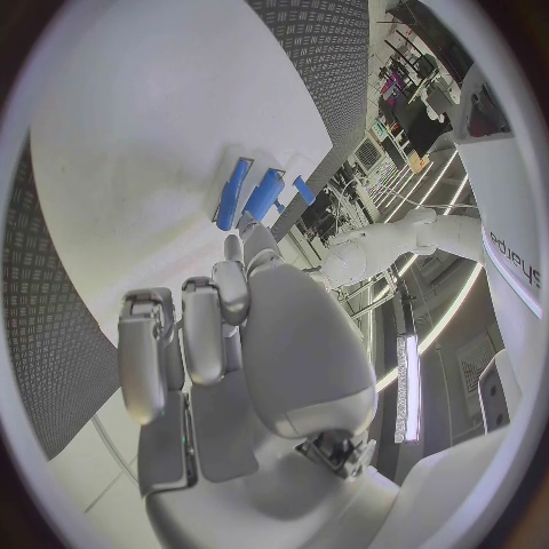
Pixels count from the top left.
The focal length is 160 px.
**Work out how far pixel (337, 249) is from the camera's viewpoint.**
roughly 36.1 cm

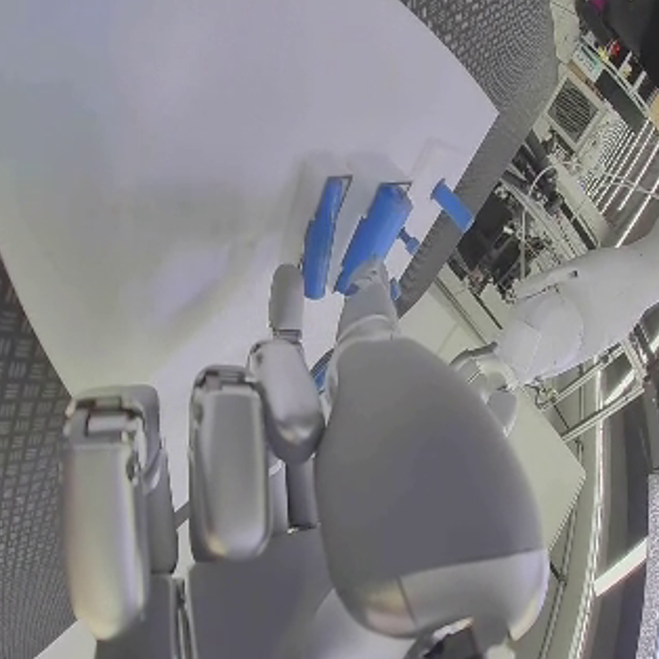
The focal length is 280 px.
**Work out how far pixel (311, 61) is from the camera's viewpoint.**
roughly 8.4 cm

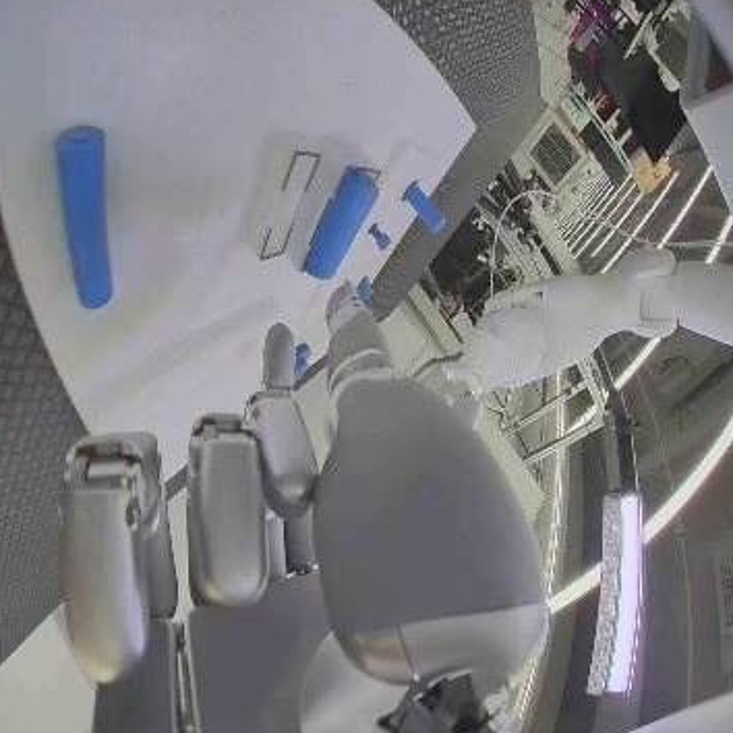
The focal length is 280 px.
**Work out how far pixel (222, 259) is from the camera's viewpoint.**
roughly 14.1 cm

